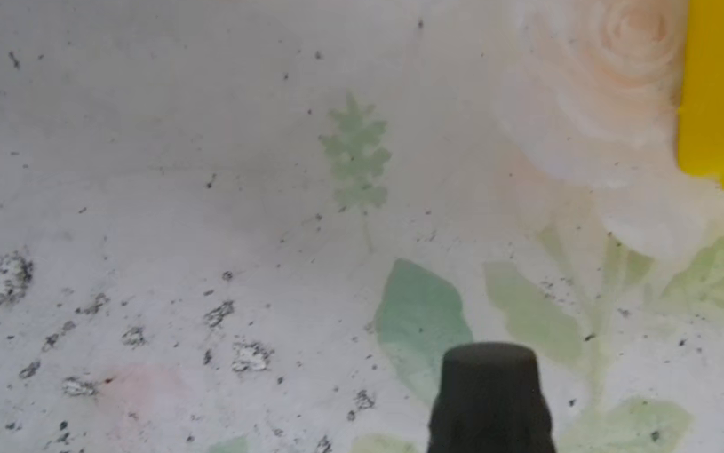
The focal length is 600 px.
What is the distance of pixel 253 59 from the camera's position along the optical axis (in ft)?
0.672

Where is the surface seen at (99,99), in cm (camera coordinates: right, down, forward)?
(-7.4, -3.5, 20.3)

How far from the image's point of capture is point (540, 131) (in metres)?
0.205

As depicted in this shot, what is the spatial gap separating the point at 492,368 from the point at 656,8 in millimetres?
182

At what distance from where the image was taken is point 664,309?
20.1 centimetres

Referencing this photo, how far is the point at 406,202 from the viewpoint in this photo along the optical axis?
202mm

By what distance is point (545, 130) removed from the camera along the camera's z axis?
0.205 m

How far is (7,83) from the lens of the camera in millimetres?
203

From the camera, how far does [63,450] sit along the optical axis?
195 mm

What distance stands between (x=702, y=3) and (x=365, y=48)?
0.121m

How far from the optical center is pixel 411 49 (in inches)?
8.11

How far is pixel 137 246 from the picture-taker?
200 mm

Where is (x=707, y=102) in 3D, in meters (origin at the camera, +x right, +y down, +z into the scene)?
(0.117, -0.040, 0.184)

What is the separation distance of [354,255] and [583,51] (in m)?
0.106

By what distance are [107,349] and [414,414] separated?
0.093 m

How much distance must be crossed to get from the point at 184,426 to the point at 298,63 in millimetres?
111

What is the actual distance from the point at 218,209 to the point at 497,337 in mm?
97

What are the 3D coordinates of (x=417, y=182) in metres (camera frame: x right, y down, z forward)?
(0.020, -0.014, 0.203)
